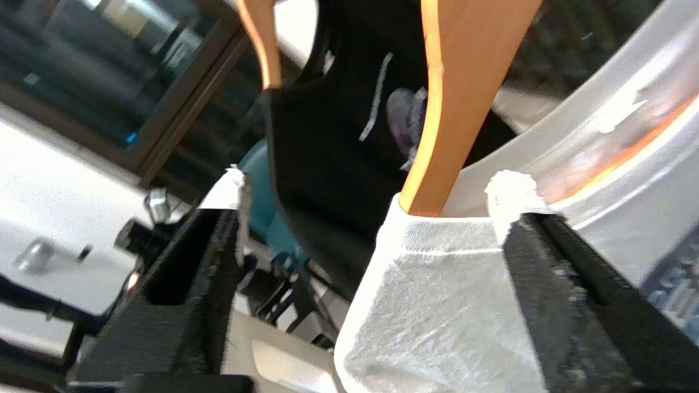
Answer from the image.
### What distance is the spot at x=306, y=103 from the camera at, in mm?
Around 498 mm.

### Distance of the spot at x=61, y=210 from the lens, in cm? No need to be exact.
Around 145 cm.

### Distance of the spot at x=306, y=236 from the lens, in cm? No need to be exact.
Around 48 cm.

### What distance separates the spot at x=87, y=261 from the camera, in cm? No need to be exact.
Around 148 cm.

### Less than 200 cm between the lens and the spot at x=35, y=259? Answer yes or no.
Yes.

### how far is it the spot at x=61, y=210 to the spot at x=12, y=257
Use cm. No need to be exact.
Around 22 cm.

